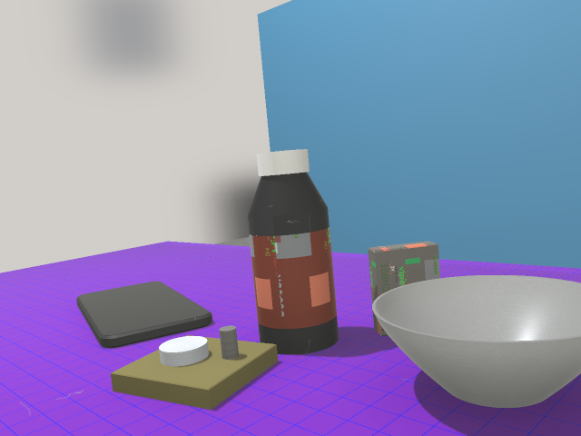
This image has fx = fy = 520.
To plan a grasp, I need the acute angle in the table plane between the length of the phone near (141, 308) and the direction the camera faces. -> Approximately 28 degrees
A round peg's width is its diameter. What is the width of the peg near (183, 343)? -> Approximately 0.025 meters
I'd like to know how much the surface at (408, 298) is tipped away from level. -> Approximately 61 degrees
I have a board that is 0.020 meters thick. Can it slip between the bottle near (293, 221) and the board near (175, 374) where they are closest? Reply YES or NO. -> NO
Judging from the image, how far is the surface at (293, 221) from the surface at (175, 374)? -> Approximately 0.099 meters
